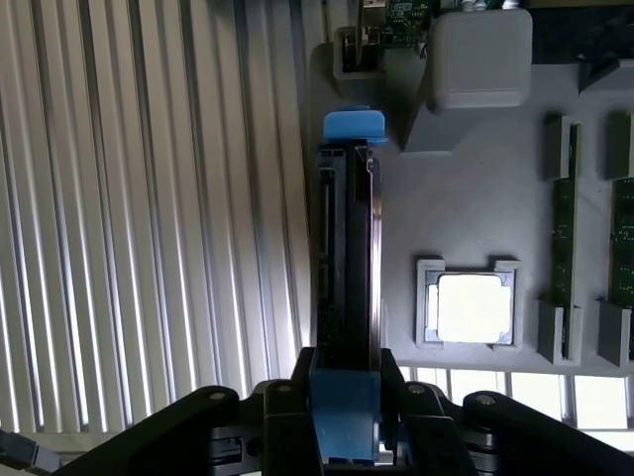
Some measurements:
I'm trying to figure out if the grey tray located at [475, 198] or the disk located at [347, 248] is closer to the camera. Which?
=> The disk is closer.
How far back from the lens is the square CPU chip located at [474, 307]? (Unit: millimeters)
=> About 239 millimeters from the camera.
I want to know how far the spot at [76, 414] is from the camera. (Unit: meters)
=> It's roughly 0.313 meters from the lens.
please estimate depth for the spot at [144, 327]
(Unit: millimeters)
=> Around 299 millimeters.
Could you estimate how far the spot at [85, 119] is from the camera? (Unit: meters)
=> It's 0.294 meters away.
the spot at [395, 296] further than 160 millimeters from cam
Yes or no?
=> yes
